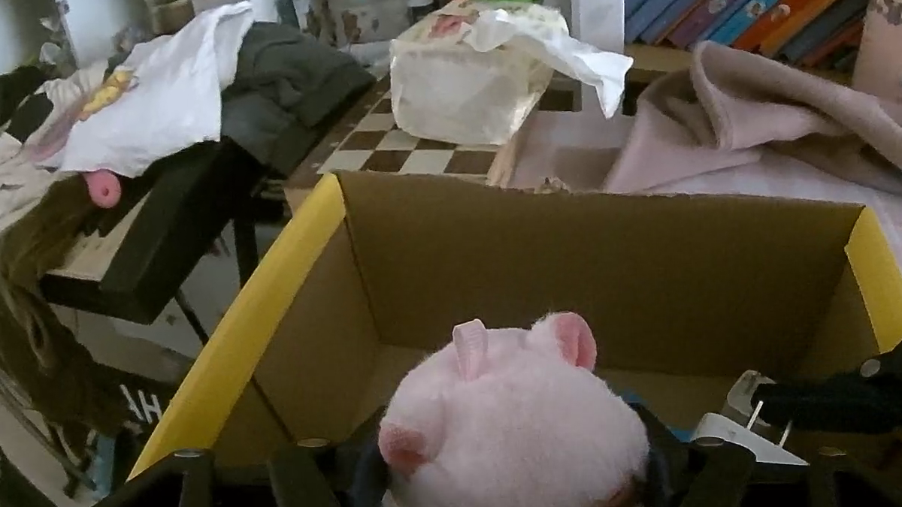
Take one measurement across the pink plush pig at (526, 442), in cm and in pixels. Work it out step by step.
Actual size ≈ 5.3 cm
Edge pixels: (381, 455), (646, 432)
Size in the image = √((646 - 381)² + (455 - 432)²) = 266 px
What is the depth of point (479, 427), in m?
0.100
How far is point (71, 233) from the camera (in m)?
0.409
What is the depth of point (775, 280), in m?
0.228
